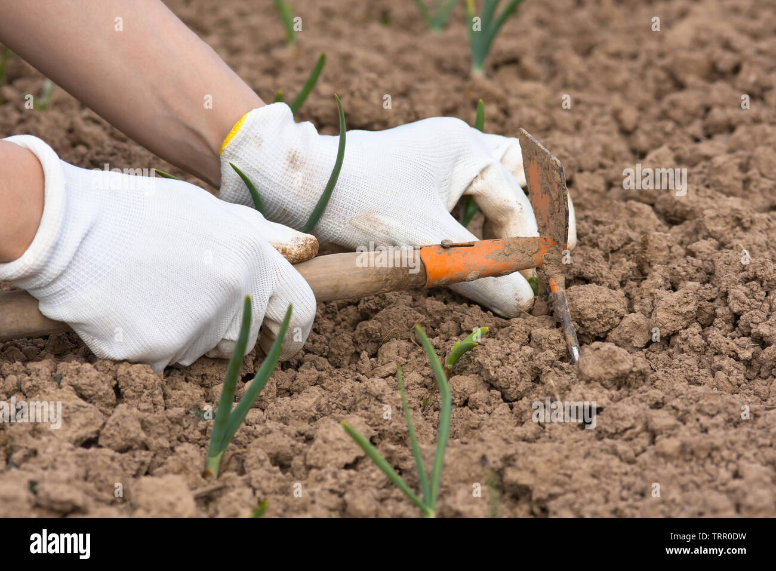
Based on the photo, the length of the orange painted handle section is estimated at 0.07m.
The span of the glove cuff seen at (274, 163) from edge to edge is 0.07m.
